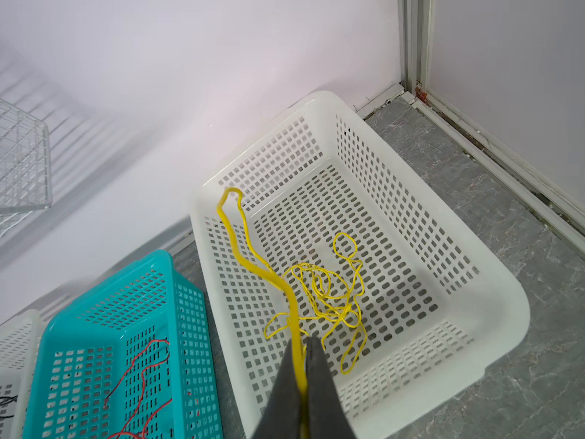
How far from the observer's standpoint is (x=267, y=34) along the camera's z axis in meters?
0.316

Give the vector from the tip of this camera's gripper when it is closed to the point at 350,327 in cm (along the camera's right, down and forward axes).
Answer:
(7.3, 8.2, 22.1)

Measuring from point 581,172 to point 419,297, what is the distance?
0.752 feet

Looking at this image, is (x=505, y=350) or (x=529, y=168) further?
(x=529, y=168)

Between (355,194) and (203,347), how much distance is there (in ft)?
1.012

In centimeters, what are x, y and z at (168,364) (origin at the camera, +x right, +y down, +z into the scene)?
(-19.9, 21.8, 41.4)

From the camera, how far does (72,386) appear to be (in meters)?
0.400

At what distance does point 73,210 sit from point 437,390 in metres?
0.514

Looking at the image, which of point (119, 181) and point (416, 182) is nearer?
point (416, 182)

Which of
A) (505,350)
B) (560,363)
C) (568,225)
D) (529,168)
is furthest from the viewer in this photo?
(529,168)

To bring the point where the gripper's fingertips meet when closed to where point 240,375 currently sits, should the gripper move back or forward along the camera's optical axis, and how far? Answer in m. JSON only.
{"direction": "forward", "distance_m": 0.155}

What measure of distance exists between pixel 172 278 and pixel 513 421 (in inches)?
15.84

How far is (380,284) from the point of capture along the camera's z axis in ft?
1.042

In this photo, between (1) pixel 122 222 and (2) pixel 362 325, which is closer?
(2) pixel 362 325

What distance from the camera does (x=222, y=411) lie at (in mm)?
354

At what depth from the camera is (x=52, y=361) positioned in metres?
0.398

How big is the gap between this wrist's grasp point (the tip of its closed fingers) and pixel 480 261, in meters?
0.191

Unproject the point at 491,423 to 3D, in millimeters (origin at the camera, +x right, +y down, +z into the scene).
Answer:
(196, 188, 241)

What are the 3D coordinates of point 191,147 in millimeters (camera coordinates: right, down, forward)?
(-158, -108, 393)

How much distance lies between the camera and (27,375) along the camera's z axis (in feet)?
1.289

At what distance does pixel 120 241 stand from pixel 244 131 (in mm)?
307

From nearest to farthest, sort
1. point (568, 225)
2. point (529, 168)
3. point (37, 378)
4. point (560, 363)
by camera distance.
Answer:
1. point (560, 363)
2. point (568, 225)
3. point (529, 168)
4. point (37, 378)

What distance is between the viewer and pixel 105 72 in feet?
0.939

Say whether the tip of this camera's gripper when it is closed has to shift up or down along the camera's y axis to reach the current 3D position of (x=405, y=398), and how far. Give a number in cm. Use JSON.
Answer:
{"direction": "down", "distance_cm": 8.3}

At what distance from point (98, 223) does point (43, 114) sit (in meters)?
0.185

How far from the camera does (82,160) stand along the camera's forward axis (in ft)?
1.138

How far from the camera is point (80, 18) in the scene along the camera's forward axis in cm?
24.7
